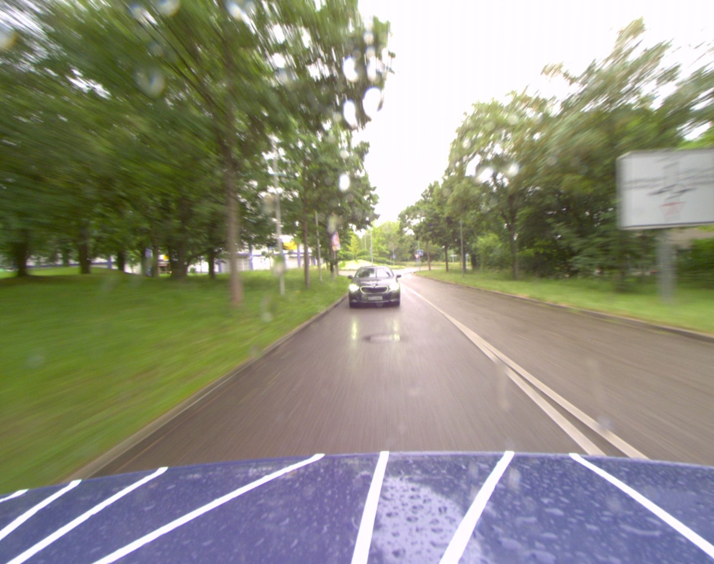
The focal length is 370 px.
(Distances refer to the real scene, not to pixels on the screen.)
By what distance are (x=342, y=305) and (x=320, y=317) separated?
3.83 metres

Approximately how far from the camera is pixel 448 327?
8.87 meters

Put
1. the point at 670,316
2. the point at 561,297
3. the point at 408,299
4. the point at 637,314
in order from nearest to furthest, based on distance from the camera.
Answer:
1. the point at 670,316
2. the point at 637,314
3. the point at 561,297
4. the point at 408,299

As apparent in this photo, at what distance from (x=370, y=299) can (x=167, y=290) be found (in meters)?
9.03

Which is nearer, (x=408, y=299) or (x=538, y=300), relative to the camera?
(x=538, y=300)

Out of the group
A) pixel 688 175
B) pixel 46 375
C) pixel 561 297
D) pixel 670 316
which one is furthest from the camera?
pixel 561 297

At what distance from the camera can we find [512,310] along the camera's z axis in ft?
37.6

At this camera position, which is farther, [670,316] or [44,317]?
[44,317]

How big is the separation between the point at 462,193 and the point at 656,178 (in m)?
13.2

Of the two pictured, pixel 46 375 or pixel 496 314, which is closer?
pixel 46 375

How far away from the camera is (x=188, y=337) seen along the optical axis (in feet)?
26.8

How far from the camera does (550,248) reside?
33873 millimetres

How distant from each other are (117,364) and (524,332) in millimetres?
7607

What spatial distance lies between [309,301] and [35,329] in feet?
28.1

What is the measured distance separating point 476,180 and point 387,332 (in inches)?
666

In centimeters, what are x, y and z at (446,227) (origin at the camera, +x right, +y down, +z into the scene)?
(869, -518, 3432)

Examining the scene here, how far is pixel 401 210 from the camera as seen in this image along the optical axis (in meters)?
58.6

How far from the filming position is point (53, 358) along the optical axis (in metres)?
6.16

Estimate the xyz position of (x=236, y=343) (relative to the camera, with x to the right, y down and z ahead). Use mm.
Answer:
(-2318, 1188, 7552)

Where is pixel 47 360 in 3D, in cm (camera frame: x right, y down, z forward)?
(-462, 117, 602)

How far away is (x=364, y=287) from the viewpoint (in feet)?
43.0

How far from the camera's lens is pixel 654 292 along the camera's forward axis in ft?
40.1

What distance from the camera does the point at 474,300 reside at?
14.5m
